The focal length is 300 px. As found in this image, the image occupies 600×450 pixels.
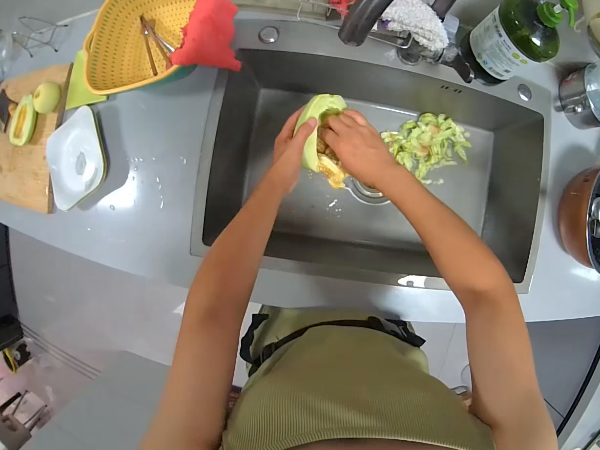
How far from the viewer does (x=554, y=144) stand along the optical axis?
437 millimetres

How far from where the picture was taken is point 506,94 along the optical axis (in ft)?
1.449

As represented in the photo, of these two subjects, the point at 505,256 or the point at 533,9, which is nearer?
the point at 533,9

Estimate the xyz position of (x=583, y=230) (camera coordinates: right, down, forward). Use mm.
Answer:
(508, 19, 361)

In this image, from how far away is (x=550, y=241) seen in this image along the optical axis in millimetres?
462

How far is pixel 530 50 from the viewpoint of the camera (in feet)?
0.893

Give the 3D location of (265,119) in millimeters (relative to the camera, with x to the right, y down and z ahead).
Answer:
(-100, -288, 786)

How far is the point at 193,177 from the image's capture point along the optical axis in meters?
0.501

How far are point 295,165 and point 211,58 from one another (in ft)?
0.711

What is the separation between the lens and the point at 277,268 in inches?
20.61

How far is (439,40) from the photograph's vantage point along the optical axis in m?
0.297

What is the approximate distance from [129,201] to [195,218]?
0.153m

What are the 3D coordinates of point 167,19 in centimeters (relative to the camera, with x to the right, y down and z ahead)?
(-27.9, -40.0, 45.3)

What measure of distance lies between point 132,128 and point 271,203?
33.6 cm

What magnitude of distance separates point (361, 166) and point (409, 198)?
3.33 inches

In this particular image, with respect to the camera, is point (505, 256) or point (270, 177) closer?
point (270, 177)

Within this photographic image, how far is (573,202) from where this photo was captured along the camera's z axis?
1.265 ft

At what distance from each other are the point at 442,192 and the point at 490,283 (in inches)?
17.24

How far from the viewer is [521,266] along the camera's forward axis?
48.4 centimetres

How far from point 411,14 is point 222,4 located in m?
0.286
